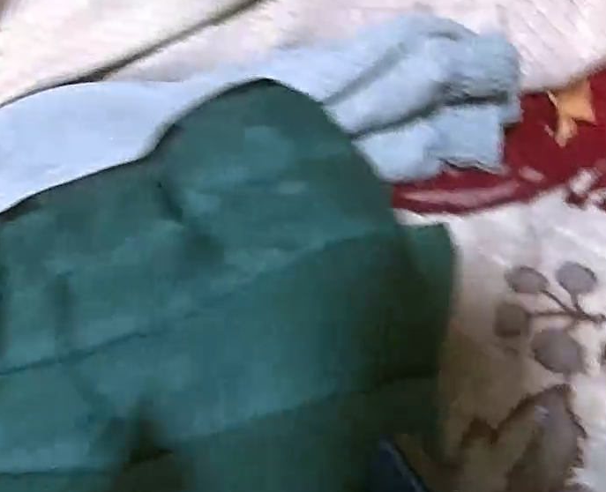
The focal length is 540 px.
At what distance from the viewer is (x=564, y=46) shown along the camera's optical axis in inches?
14.23

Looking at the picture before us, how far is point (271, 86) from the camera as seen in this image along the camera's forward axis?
8.98 inches

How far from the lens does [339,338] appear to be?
0.155 meters

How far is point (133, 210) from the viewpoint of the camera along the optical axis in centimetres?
22.0

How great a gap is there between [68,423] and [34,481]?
23 millimetres

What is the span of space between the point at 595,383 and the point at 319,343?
162 mm

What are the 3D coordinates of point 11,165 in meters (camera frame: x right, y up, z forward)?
(-0.230, 0.069, 0.387)

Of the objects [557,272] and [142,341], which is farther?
[557,272]

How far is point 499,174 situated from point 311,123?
0.617 feet

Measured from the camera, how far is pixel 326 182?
0.631 ft

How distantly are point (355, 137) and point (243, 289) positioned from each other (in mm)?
199

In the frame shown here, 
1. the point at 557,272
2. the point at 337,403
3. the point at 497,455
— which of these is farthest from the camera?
the point at 557,272

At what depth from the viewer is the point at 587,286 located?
0.897ft

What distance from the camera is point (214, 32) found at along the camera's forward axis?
405 mm

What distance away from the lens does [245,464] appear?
0.450ft

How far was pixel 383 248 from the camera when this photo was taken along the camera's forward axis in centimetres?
17.7

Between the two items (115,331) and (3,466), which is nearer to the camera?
(3,466)

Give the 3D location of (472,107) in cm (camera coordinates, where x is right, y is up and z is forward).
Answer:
(11.6, 9.2, 34.2)

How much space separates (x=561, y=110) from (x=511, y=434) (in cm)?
26.7

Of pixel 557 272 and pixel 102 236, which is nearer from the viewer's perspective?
pixel 102 236

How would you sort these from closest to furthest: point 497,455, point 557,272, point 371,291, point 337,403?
point 337,403 → point 371,291 → point 497,455 → point 557,272

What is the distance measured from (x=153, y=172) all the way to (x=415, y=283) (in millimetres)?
124

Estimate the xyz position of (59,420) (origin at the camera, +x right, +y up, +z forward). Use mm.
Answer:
(-78, -57, 158)
